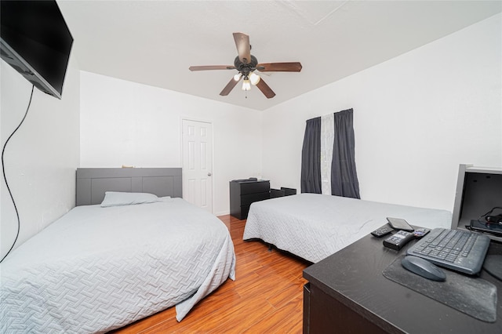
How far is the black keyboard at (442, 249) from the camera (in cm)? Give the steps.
Edges: (408, 248), (480, 271)
Actual size ≈ 28.3 cm
Size in the image = sqrt((480 - 408)^2 + (271 - 248)^2) = 76 px
Focal length ≈ 180 px
Depth = focal length * actual size / size in the image = 180 * 28.3 / 76 = 67.0 cm
